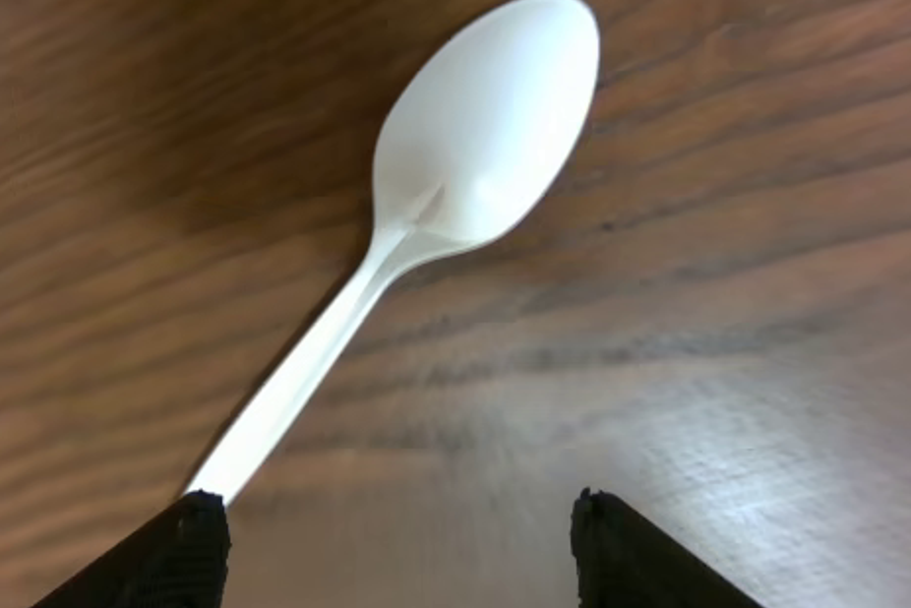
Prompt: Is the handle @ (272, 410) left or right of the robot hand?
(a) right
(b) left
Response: b

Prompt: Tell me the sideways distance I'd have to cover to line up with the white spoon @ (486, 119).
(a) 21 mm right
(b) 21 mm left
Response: a

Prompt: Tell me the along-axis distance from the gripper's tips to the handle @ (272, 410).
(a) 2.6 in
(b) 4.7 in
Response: a

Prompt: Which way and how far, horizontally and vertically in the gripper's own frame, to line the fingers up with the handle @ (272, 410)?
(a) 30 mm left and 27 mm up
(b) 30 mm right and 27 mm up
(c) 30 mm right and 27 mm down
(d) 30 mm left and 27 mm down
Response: d

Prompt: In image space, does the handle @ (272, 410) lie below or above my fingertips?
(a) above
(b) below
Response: a

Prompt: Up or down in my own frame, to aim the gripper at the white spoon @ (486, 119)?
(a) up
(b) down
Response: a

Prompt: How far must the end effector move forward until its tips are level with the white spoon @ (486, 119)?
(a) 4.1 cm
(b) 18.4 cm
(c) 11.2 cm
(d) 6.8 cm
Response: d

